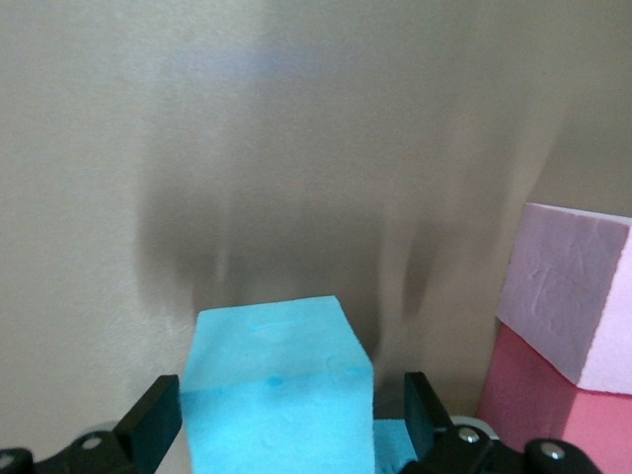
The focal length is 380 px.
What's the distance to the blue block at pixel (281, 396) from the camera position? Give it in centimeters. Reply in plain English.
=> The blue block at pixel (281, 396) sits 11.7 cm from the camera.
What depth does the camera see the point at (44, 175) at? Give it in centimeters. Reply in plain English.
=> The point at (44, 175) lies at roughly 14.5 cm from the camera.
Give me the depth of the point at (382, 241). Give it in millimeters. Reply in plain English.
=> In camera coordinates, the point at (382, 241) has a depth of 173 mm.
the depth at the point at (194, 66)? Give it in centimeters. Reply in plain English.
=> From the viewpoint of this photo, the point at (194, 66) is 14.4 cm away.
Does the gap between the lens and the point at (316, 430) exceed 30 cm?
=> no
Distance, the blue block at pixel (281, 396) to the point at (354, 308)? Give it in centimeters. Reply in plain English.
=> Going straight from the blue block at pixel (281, 396) to the point at (354, 308) covers 7.0 cm.
